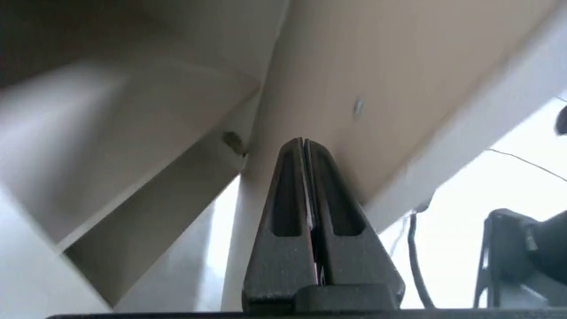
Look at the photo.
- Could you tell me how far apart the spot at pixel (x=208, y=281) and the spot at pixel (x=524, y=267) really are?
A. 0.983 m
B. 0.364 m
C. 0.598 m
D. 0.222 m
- C
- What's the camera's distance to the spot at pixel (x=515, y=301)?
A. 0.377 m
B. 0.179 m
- A
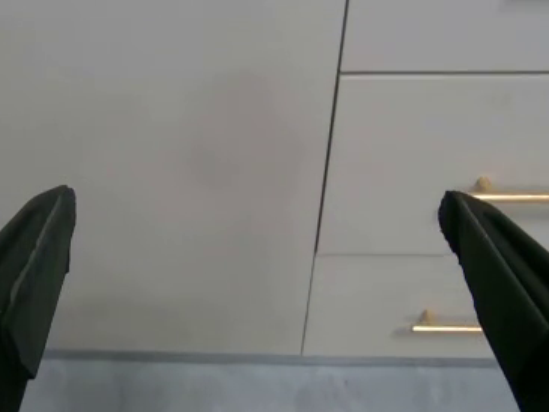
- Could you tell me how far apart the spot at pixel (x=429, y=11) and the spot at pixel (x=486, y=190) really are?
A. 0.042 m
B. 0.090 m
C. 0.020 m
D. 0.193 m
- D
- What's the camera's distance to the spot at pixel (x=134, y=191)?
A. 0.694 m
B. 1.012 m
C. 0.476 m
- C
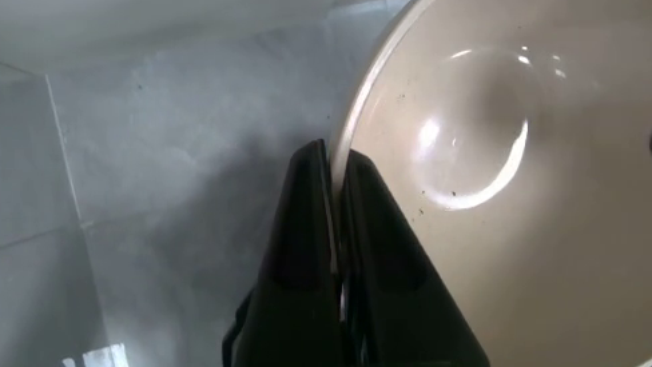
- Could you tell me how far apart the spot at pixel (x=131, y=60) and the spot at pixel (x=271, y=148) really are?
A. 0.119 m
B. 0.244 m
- B
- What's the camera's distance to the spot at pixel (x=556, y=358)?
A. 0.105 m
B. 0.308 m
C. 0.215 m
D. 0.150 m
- D
